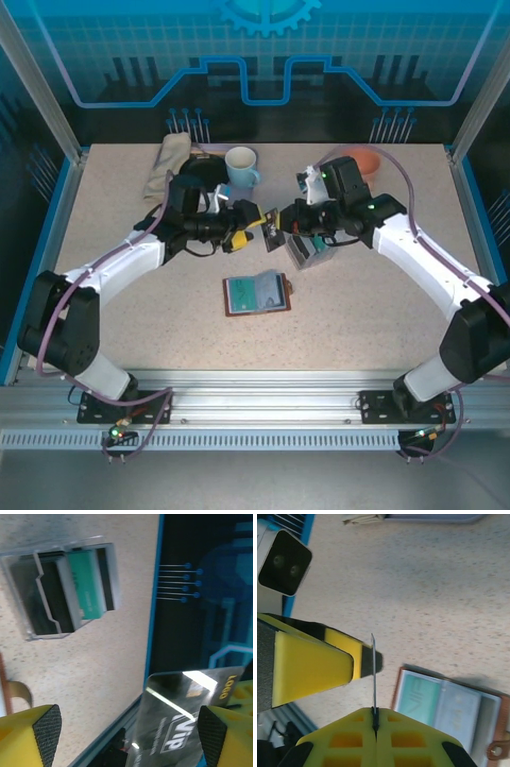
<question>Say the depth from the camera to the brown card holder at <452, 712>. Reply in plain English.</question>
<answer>Estimated at 27.0 cm.</answer>
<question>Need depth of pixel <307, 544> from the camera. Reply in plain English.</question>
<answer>That's 61.3 cm.</answer>
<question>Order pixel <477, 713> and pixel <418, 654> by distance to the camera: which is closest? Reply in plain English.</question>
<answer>pixel <477, 713></answer>
